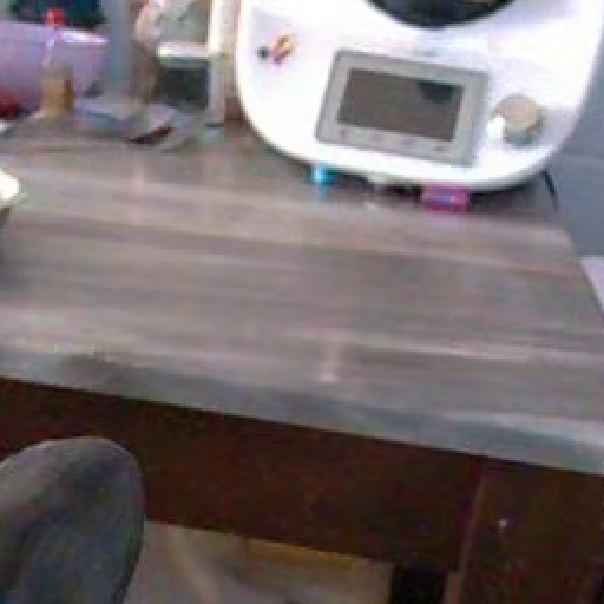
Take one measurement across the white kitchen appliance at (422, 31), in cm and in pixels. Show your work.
True size ≈ 29.0 cm
Opposite edges: (239, 31), (602, 31)
Apparent size = 602 - 239 = 363 px
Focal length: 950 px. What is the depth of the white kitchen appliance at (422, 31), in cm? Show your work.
Distance = focal length × true size / apparent size = 950 × 29.0 / 363 = 75.9 cm
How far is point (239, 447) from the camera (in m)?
0.41
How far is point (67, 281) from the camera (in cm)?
45.5
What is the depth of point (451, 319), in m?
0.48
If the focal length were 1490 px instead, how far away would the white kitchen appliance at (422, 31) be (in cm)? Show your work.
Distance = focal length × true size / apparent size = 1490 × 29.0 / 363 = 119.0 cm
